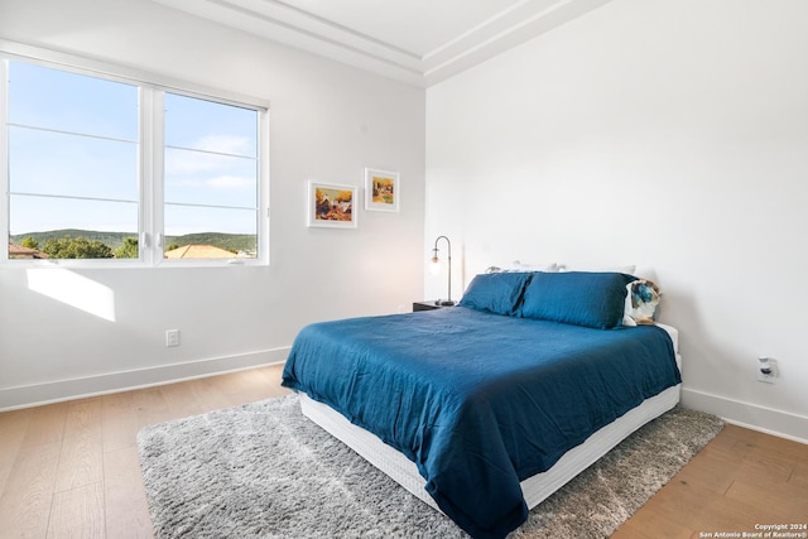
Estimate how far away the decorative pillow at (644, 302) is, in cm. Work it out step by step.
Edges: (641, 278), (641, 325)
Physical size: about 30.2 cm
Size in the image = 325 - 278 = 47 px
Focal length: about 400 px
Distance = focal length * physical size / size in the image = 400 * 30.2 / 47 = 257.0 cm
